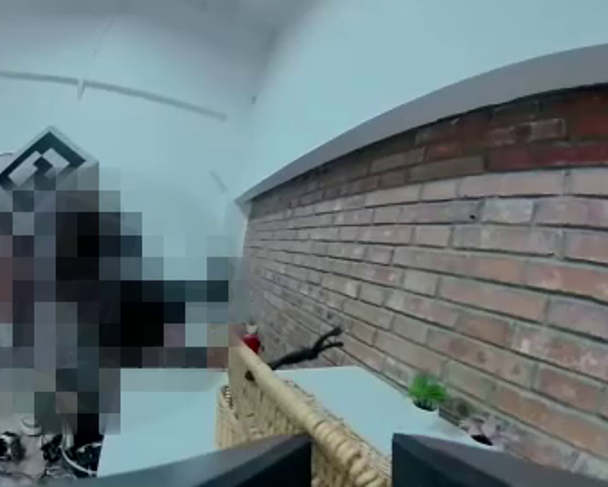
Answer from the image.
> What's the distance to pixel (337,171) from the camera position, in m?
About 1.092 metres
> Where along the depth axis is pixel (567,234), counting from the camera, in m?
About 0.330 metres
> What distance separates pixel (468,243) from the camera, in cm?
About 50.5 centimetres
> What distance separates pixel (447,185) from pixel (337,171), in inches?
About 21.9 inches
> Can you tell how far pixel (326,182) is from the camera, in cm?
About 114.9 centimetres
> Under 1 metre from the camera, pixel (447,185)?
Yep
